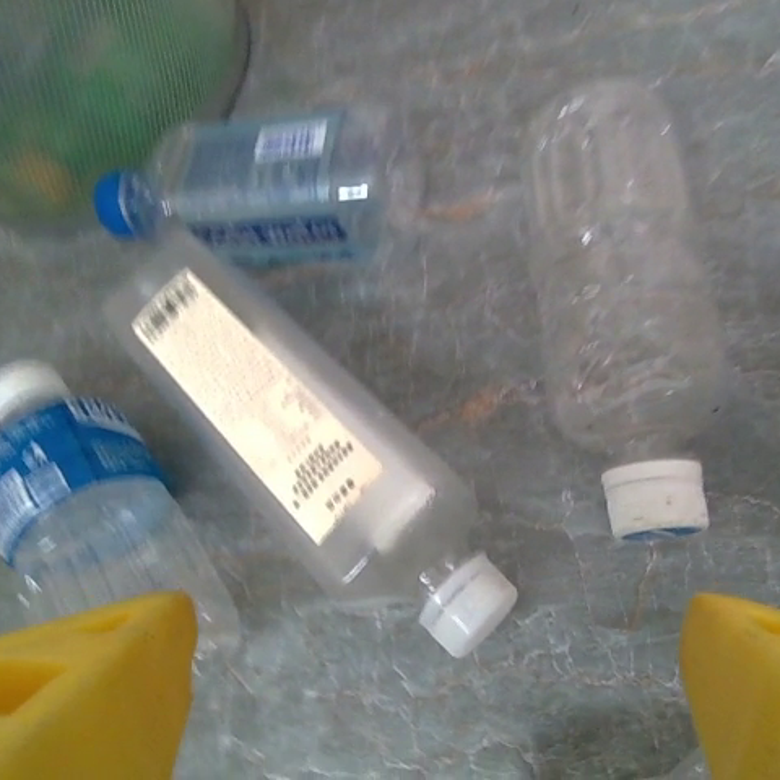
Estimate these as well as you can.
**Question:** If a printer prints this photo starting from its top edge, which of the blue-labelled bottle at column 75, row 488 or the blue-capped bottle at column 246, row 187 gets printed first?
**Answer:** the blue-capped bottle

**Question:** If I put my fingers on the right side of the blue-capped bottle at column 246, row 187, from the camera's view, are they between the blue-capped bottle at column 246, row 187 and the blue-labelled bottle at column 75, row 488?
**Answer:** no

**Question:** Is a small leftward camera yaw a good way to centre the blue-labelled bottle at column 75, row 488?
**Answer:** yes

